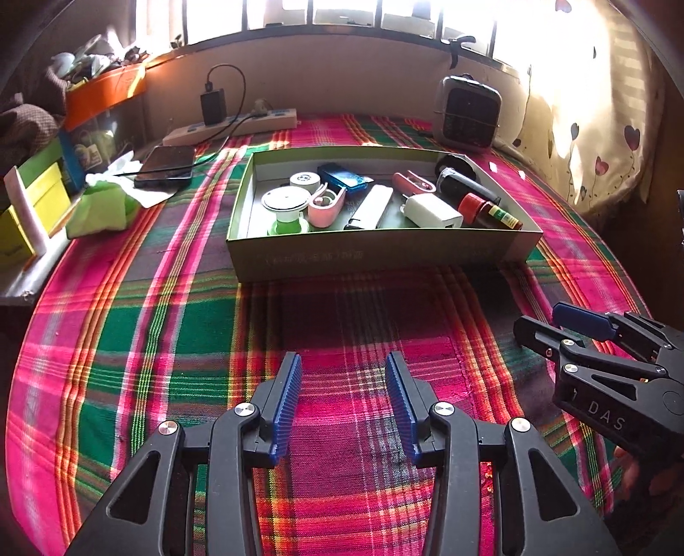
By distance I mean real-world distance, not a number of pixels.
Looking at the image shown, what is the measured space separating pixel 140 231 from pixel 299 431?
24.0 centimetres

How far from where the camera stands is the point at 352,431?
0.112m

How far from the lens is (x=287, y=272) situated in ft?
0.532

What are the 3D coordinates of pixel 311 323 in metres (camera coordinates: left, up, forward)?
(0.017, -0.019, 0.150)

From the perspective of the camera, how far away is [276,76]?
1.331ft

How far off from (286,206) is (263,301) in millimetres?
63

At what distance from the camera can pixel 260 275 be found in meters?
0.160

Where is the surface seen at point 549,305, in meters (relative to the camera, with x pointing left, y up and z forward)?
(-0.171, -0.012, 0.167)

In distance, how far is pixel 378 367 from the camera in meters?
0.134

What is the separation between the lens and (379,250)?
16.1 cm

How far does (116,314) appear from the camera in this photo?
0.142 meters

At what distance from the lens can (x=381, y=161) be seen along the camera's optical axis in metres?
0.256

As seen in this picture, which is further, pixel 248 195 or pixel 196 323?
pixel 248 195

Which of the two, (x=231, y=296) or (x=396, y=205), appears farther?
(x=396, y=205)

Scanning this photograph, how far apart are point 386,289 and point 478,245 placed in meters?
0.077

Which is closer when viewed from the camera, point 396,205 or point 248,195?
point 248,195

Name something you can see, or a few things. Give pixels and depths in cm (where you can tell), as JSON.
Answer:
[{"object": "small grey heater", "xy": [466, 113], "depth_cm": 32.8}, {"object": "black cylinder", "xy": [462, 184], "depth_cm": 22.5}, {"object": "pink clip", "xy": [327, 205], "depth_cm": 21.0}, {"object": "heart-print curtain", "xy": [599, 128]}, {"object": "white charger", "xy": [432, 212], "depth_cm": 19.1}, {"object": "red-capped brown bottle", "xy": [487, 210], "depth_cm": 19.0}]

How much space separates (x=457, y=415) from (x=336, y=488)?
67 mm
